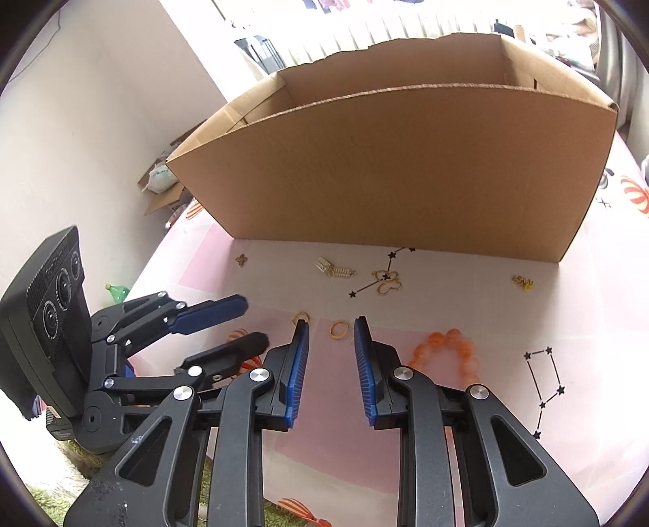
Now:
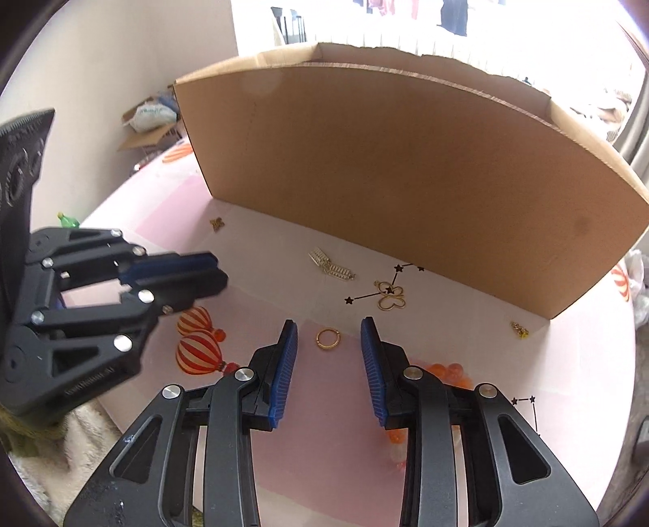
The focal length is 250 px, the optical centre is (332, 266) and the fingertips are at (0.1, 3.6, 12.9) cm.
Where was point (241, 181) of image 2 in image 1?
[249, 220]
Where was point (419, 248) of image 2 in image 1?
[408, 232]
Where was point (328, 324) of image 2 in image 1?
[338, 318]
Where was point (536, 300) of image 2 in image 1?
[536, 247]
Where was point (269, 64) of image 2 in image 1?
[240, 114]
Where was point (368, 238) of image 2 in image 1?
[359, 236]
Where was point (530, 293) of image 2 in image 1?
[527, 243]
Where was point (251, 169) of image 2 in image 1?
[251, 211]
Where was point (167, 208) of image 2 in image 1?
[200, 258]
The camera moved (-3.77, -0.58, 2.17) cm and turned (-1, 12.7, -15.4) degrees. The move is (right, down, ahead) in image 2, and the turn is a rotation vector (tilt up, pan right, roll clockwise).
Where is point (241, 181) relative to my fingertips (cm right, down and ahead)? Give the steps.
Same point in image 1: (249, 220)
Lens distortion: too large to triangulate
Depth by eye ≈ 16.6 cm
Right of the camera ≈ -6.7 cm
Down from the camera ≈ -6.3 cm
Offset = (right, down, depth) - fingertips = (-6.7, -6.3, 16.6) - (0.1, 3.6, 12.9) = (-6.8, -9.9, 3.7) cm
Between the fingers? no
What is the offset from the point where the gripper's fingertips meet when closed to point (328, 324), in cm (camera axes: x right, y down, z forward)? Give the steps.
Same point in image 1: (338, 318)
Lens distortion: small
With the camera's turn undone = (338, 318) rotated by (1, -12.7, 15.4) degrees = (269, 307)
Shift in x = 269 - 328 = -59 px
Pixels from centre = 269 - 332 = -63 px
Depth = (focal length × move right - pixels from centre × move ahead) / shift = (250 × (-3.77) - (-63) × 2.17) / (-59) = (-942.5 - (-136.71)) / (-59) = -805.79 / (-59) = 13.7 cm
Right of the camera = (x - centre x) × depth / focal length = (328 - 332) × 13.7 / 250 = -0.2 cm
Down from the camera = (y - centre y) × depth / focal length = (324 - 266) × 13.7 / 250 = 3.2 cm
Offset = (right, down, depth) - fingertips = (-0.2, 3.2, 13.7) - (0.1, 3.6, 12.9) = (-0.3, -0.4, 0.8) cm
Between the fingers? maybe
